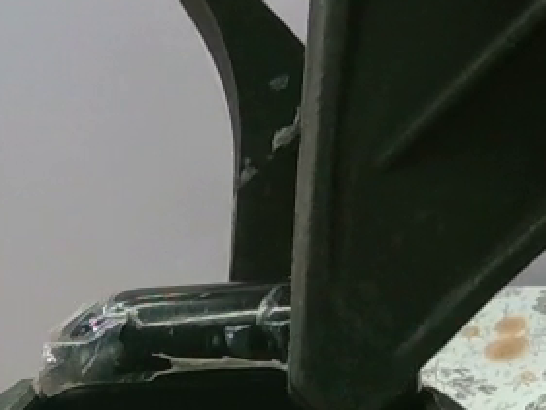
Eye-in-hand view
Could you estimate how far the point at <296, 321> is from the camera?
Answer:
10.6 centimeters
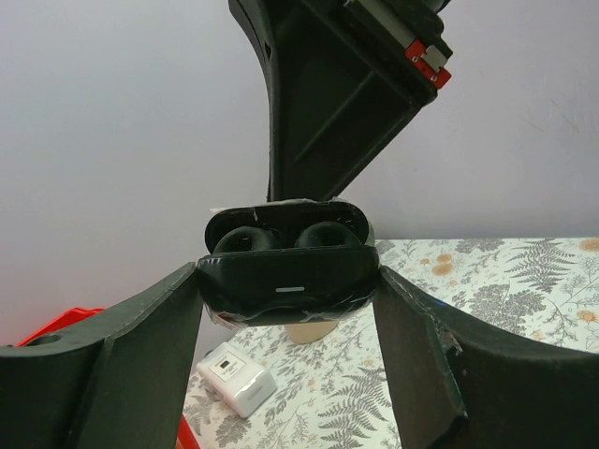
Could you estimate how far the point at <317, 251> is from the camera?
Answer:
12.7 centimeters
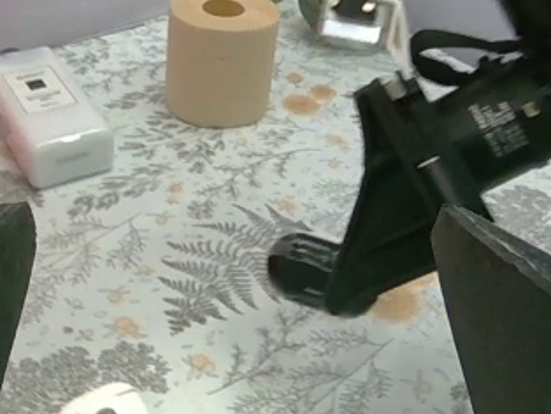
Could you estimate how far the point at <107, 93> is from the camera?
Answer:
69.3 centimeters
